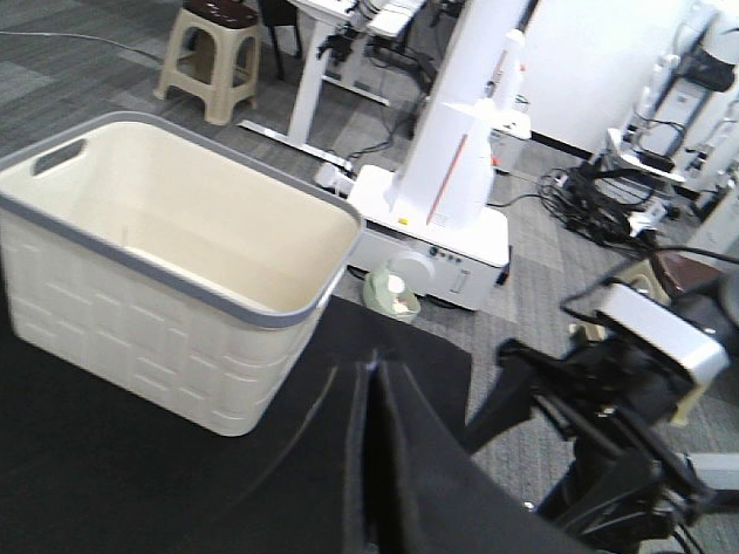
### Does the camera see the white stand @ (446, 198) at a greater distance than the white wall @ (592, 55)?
Nope

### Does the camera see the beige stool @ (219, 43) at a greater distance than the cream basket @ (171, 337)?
Yep

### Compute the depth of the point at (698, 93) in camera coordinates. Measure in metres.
Approximately 3.310m.

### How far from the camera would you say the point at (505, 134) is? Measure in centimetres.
Maybe 304.7cm.

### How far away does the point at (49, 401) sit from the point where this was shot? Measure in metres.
0.625m.

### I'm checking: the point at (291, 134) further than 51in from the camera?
Yep

